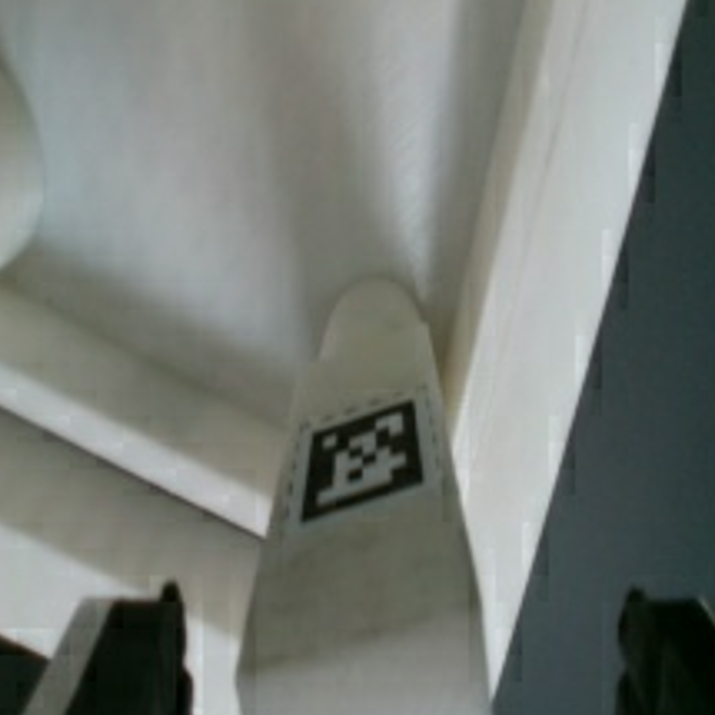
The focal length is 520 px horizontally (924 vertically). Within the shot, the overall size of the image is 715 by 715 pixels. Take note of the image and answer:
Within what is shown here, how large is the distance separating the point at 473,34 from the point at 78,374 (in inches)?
4.72

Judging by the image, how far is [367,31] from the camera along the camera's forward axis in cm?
14.2

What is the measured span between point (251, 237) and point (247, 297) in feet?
0.033

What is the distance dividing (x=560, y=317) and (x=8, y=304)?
0.490 feet

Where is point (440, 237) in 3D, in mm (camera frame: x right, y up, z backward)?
(24, 20, -151)

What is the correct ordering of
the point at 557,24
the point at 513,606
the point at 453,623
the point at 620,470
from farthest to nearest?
the point at 620,470 → the point at 513,606 → the point at 557,24 → the point at 453,623

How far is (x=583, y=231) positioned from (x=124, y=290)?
0.126 metres

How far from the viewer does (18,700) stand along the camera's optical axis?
184mm

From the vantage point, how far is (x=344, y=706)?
2.62 inches

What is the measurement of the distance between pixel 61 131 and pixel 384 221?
9.1cm

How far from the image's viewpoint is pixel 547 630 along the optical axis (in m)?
0.177

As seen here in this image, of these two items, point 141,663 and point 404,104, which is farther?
point 404,104

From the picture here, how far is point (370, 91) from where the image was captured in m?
0.145

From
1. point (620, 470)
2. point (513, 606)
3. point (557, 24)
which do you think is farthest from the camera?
point (620, 470)

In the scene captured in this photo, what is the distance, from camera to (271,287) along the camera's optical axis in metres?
0.155

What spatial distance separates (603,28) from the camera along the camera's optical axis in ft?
0.369

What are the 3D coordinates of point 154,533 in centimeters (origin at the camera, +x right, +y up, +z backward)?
(-5.8, -2.8, -15.2)

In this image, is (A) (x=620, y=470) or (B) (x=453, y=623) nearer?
(B) (x=453, y=623)

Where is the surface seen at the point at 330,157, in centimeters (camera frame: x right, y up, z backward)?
(-0.7, 3.2, -14.8)

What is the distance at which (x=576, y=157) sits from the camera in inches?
4.64

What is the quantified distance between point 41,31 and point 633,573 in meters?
0.199

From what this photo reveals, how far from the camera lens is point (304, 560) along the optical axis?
76 mm

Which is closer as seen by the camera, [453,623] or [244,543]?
[453,623]
